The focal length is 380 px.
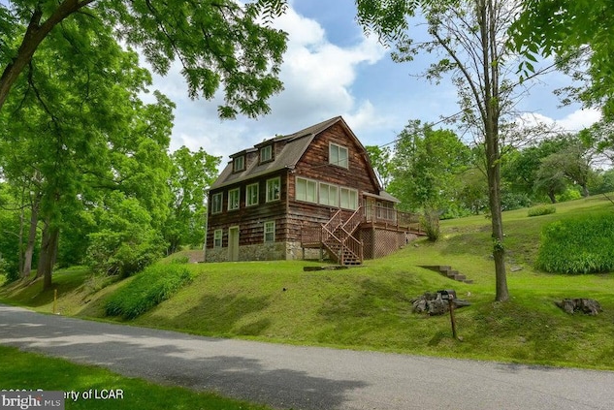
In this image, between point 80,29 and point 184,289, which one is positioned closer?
point 80,29

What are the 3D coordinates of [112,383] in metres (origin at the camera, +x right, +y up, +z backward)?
(-3.18, -2.91, -6.26)

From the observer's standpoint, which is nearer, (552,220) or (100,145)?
(100,145)

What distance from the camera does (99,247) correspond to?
84.2 ft

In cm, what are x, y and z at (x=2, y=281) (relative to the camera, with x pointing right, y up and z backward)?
(-4389, -1104, -5526)

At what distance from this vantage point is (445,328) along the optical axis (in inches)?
418

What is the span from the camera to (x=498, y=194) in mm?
11602

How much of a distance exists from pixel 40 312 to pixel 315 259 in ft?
52.7

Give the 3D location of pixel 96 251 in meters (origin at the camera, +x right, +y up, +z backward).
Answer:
(-14.05, -3.11, -25.59)

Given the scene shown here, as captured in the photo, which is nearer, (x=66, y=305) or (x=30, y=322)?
(x=30, y=322)

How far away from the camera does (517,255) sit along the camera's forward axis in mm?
21184

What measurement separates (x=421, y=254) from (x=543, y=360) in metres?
16.1

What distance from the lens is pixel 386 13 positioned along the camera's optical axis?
649 centimetres

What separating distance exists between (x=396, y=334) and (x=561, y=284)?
8970 mm

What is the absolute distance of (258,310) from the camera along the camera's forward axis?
47.3 ft

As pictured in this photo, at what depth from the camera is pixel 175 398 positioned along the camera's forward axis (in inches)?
219

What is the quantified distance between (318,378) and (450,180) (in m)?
42.6

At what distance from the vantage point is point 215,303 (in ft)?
52.9

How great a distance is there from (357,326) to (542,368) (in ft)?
16.9

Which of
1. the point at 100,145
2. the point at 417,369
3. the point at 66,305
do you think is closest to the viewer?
the point at 417,369

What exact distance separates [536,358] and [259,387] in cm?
650

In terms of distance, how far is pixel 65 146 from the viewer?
46.9 ft

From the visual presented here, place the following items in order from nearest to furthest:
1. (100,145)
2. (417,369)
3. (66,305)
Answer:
(417,369)
(100,145)
(66,305)
